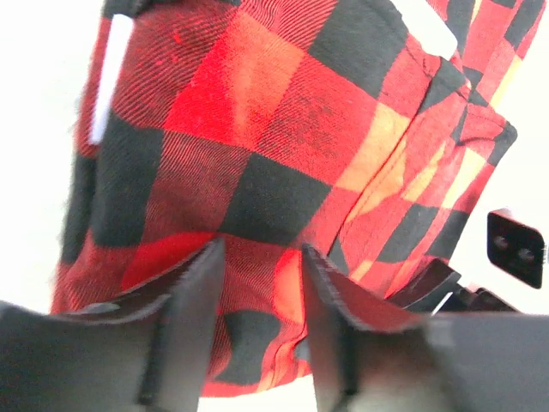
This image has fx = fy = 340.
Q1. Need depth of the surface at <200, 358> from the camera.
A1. The z-distance from the camera to the surface at <200, 358> is 102 millimeters.

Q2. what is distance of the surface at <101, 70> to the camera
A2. Along the camera's viewing axis, the surface at <101, 70> is 100 millimeters out.

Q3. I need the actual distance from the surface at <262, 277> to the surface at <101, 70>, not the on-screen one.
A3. The distance separating the surface at <262, 277> and the surface at <101, 70> is roughly 101 millimeters.

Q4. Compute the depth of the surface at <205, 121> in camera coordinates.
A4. The surface at <205, 121> sits 110 millimeters from the camera.

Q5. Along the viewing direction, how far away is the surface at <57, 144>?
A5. The range from the camera to the surface at <57, 144> is 105 millimeters.

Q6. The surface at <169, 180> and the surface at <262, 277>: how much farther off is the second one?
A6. Depth-wise, the surface at <262, 277> exceeds the surface at <169, 180> by 39 millimeters.

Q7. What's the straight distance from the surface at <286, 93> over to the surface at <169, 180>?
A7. The direct distance between the surface at <286, 93> and the surface at <169, 180> works out to 51 millimeters.

